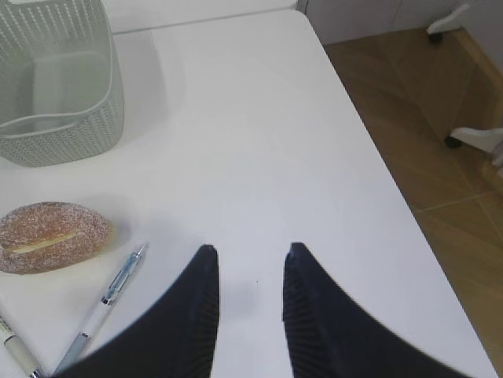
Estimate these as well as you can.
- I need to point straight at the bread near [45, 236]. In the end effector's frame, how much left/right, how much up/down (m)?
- 0.177 metres left / 0.120 metres down
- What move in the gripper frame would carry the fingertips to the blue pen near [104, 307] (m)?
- 0.133 metres left / 0.190 metres down / 0.183 metres forward
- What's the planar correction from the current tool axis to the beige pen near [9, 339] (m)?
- 0.211 metres left / 0.203 metres down
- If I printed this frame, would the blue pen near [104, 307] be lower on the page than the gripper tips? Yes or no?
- Yes
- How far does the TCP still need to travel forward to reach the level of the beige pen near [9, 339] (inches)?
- 6.3 inches
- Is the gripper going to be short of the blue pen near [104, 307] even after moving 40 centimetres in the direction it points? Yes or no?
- No
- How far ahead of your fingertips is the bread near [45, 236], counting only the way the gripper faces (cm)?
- 19.6 centimetres
